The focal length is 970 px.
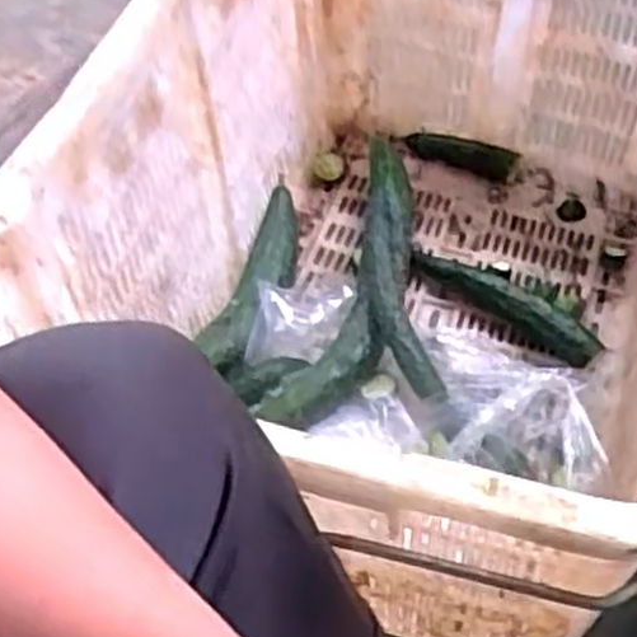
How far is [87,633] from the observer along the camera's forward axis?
32.7cm

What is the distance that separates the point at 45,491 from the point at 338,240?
720 mm

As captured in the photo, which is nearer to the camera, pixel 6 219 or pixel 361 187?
pixel 6 219

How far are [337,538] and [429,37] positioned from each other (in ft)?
2.150

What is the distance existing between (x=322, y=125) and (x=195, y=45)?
32.4 cm

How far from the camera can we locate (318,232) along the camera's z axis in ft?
3.493

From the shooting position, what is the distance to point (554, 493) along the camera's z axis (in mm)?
483

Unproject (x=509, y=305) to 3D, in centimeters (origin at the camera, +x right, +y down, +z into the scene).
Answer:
(19.0, -1.3, 95.5)

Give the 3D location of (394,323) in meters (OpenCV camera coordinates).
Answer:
(0.072, 0.005, 0.901)

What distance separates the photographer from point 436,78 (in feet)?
3.563

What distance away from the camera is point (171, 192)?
80.8cm

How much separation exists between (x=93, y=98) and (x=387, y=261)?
0.350 metres

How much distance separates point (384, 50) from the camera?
107.8cm

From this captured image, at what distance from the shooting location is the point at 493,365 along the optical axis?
913mm

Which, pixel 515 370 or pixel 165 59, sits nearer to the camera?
pixel 165 59

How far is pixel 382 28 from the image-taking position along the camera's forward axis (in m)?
1.059

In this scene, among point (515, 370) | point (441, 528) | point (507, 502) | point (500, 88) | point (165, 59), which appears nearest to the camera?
point (507, 502)

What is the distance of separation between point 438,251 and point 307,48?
0.812 ft

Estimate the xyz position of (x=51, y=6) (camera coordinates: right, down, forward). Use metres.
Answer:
(-0.331, -0.392, 1.297)

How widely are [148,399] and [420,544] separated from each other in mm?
240

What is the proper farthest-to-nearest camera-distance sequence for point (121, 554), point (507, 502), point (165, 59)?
1. point (165, 59)
2. point (507, 502)
3. point (121, 554)

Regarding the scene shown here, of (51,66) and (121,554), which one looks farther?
(51,66)

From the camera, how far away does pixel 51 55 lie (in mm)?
1232
